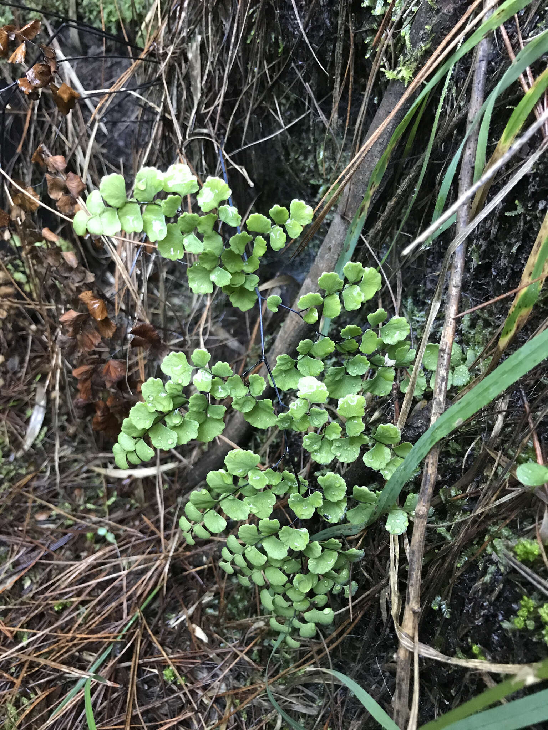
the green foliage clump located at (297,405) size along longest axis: 200 mm
